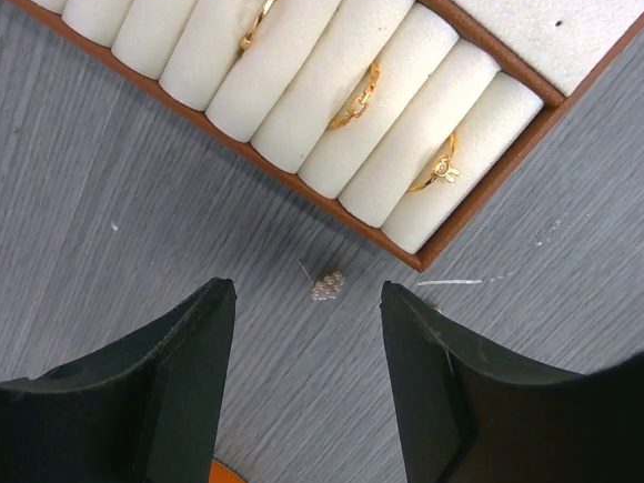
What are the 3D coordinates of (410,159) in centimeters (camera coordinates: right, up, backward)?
(2.5, 2.3, -12.3)

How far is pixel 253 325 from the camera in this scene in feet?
0.57

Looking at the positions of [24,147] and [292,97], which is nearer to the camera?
[292,97]

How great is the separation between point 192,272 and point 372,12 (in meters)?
0.11

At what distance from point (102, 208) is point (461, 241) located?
0.13m

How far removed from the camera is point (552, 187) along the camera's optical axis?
0.487 feet

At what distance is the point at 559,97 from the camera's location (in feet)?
0.37

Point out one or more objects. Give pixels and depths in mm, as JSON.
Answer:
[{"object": "tiny pearl-cluster stud", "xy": [329, 285], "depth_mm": 155}]

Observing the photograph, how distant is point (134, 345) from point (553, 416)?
2.89 inches

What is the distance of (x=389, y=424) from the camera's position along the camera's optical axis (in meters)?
0.20

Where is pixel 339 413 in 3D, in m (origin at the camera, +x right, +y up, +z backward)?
(0.008, -0.076, -0.193)

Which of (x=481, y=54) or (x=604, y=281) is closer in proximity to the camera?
(x=481, y=54)

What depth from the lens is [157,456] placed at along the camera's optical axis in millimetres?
75

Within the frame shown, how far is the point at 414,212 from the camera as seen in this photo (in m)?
0.13

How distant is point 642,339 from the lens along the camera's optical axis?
17.4 centimetres

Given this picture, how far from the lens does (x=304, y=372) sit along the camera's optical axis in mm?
184

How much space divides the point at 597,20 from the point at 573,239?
7.7cm

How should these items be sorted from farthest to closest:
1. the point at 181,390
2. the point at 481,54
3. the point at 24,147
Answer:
the point at 24,147 > the point at 481,54 > the point at 181,390
